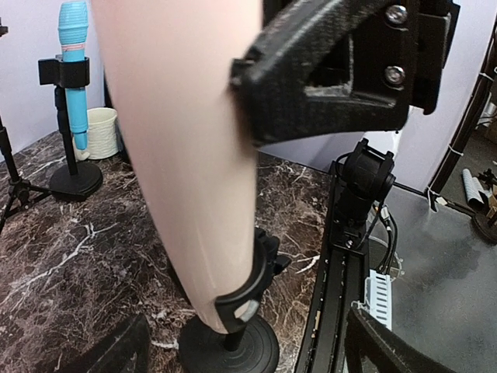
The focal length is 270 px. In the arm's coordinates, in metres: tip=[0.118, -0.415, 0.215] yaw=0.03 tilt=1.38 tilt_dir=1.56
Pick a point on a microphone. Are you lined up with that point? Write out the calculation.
Microphone: pixel (73, 15)
Where the gripper would land if lowered vertically: below the picture
Offset right in the picture ≈ -0.242 m
Offset up in the picture ≈ 0.290 m
Picture right, in the arm's axes = (cos(yaw), sin(yaw)) = (cos(0.03), sin(0.03)) = (1.000, 0.030)
Picture up, in the arm's axes = (-sin(yaw), cos(yaw)) = (-0.030, 1.000)
Move = offset right × picture right + offset up × picture up = -0.242 × (1.000, 0.030) + 0.290 × (-0.030, 1.000) = (-0.251, 0.283) m
Goal = tip + move = (0.118, -0.415) + (-0.251, 0.283) = (-0.133, -0.132) m
Distance to move = √((-0.251)² + 0.283²) = 0.378 m
Lined up (within 0.02 m)? 0.378 ≥ 0.02, so no
